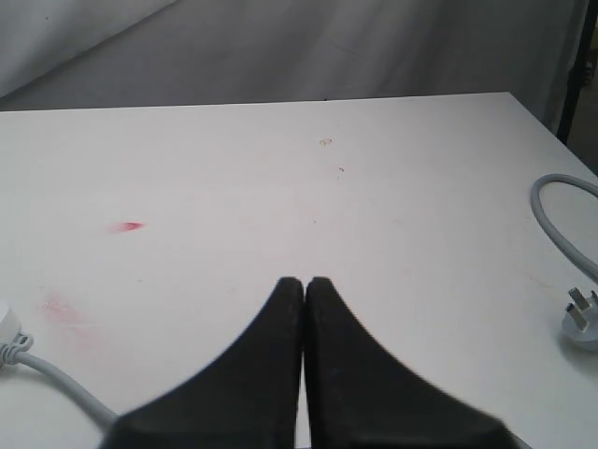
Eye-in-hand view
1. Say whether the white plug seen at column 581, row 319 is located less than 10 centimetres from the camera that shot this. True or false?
false
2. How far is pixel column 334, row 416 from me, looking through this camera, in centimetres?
5.7
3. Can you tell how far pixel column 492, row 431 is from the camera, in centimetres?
5.3
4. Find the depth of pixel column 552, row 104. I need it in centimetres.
102.5
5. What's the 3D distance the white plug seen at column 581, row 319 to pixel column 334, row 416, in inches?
11.6
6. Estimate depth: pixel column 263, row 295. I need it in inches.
14.2
